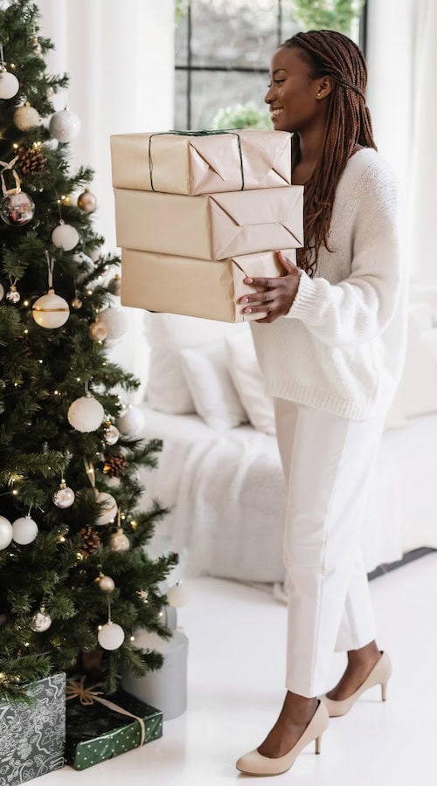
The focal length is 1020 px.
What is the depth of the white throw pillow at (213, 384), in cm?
334.2
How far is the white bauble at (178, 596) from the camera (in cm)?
220.5
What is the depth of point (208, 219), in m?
1.746
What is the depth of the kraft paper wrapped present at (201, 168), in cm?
172.4
